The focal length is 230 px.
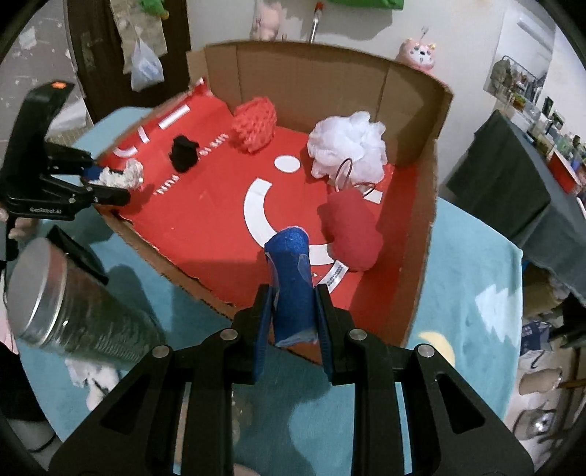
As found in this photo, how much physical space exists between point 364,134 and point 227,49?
241mm

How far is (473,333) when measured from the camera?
0.506 feet

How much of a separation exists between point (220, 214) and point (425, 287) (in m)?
0.216

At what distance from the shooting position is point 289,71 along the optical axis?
0.242 m

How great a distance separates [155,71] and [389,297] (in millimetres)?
1414

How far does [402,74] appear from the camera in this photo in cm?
18.0

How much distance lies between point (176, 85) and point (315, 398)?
1.738m

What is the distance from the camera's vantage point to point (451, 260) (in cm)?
20.2

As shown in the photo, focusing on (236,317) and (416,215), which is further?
(416,215)

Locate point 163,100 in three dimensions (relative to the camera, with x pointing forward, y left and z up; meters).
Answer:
(1.137, 0.850, 0.884)

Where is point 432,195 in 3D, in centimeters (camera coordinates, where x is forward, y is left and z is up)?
(14.4, -10.6, 2.8)

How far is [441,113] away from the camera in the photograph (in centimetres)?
17.8

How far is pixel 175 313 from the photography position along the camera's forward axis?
0.550ft

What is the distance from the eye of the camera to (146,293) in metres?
0.175

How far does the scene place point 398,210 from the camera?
0.218 meters

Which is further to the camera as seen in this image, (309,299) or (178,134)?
(178,134)

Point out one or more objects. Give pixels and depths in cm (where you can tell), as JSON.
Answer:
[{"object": "red roll", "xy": [352, 231], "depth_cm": 18.0}, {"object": "jar", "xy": [73, 311]}]

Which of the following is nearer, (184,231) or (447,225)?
(184,231)
